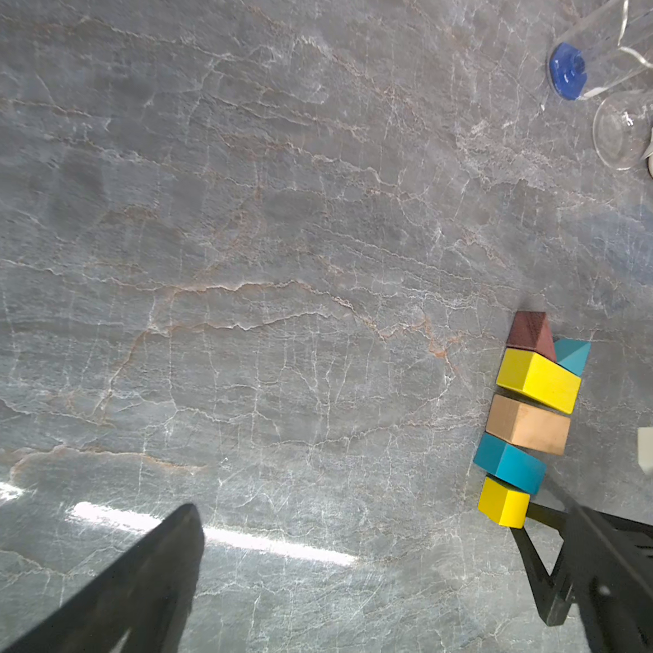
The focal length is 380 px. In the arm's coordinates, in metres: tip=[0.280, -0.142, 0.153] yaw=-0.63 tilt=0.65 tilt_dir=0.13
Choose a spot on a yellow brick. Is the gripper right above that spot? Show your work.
Yellow brick: at (531, 376)
Spot straight below the gripper: (261, 398)
Error right in the picture ≈ 0.188 m
Error up in the picture ≈ 0.000 m
Picture right, in the arm's axes = (cos(yaw), sin(yaw)) = (cos(-0.63), sin(-0.63)) = (0.808, -0.589)
Picture up, in the arm's axes = (-sin(yaw), cos(yaw)) = (0.589, 0.808)
Move = error right × picture right + error up × picture up = 0.188 × (0.808, -0.589) + 0.000 × (0.589, 0.808) = (0.152, -0.111) m
Goal = tip + move = (0.280, -0.142) + (0.152, -0.111) = (0.432, -0.253) m
Length of the move = √(0.152² + (-0.111)²) = 0.188 m
Lined up (within 0.02 m)? 0.188 ≥ 0.02, so no
